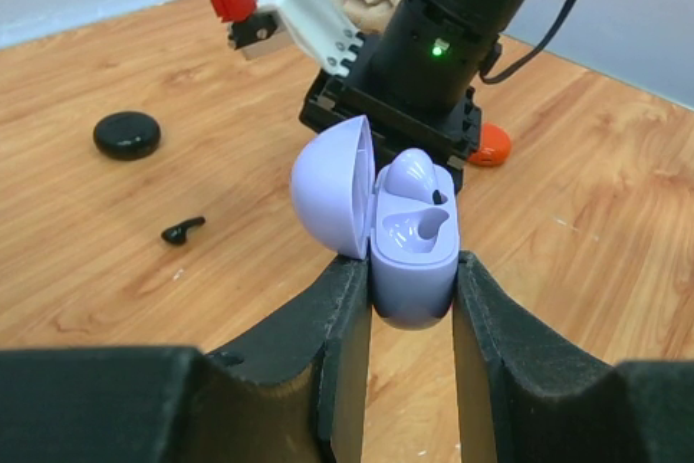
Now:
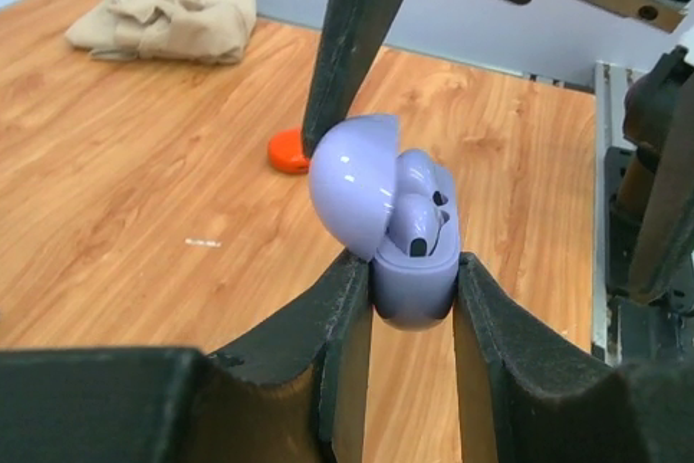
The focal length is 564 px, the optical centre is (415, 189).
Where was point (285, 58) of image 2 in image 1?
hidden
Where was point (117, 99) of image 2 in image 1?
hidden
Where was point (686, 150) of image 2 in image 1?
out of view
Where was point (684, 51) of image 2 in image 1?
out of view
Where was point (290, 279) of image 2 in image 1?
hidden
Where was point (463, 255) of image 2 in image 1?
on the gripper
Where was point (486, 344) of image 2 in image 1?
on the gripper
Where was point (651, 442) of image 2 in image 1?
on the gripper
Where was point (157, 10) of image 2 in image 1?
out of view
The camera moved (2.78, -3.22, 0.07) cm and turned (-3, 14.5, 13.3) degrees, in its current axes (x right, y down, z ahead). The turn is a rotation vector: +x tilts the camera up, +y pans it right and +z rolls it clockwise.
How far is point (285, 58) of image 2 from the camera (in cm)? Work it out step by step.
Match in image 1: hidden, so can't triangulate
Depth ≈ 65.4 cm
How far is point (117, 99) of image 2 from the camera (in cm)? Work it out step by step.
Match in image 1: hidden, so can't triangulate
Depth ≈ 55.0 cm
